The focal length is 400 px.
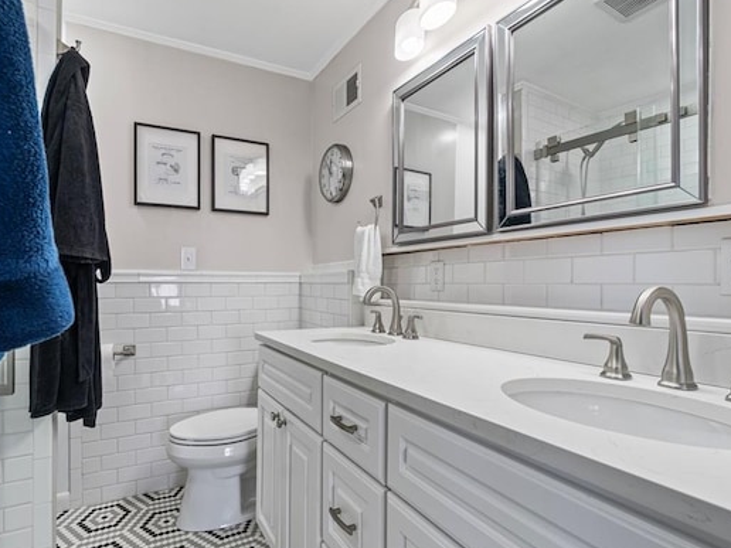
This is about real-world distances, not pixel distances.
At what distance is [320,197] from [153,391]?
1457mm

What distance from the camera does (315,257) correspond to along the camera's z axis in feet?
8.35

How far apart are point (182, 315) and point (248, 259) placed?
0.50m

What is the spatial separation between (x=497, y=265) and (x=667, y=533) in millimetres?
971

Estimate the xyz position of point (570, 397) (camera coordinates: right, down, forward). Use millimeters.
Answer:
(444, 270, 893)

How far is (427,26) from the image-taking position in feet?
4.84

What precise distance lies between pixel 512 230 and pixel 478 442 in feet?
2.64

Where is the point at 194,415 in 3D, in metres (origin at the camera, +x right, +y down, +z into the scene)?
(-0.93, 0.77, 2.09)

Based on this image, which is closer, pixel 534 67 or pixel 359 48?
pixel 534 67

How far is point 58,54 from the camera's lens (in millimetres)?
1156

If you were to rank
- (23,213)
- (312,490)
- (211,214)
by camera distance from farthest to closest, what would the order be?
(211,214)
(312,490)
(23,213)

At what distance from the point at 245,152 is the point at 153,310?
1065mm

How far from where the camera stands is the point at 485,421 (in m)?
0.61

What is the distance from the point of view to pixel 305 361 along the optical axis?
1212mm

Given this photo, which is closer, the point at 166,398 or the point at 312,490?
the point at 312,490

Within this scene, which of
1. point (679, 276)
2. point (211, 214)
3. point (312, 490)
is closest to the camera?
point (679, 276)

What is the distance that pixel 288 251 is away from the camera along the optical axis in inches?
98.8

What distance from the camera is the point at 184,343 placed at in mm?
2129

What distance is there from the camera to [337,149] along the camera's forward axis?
7.37ft

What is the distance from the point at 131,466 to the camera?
6.42 feet

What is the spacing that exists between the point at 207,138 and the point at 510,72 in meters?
1.69

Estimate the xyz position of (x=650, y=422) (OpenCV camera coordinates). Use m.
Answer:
(0.54, 0.29, 0.79)

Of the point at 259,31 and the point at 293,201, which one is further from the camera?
the point at 293,201
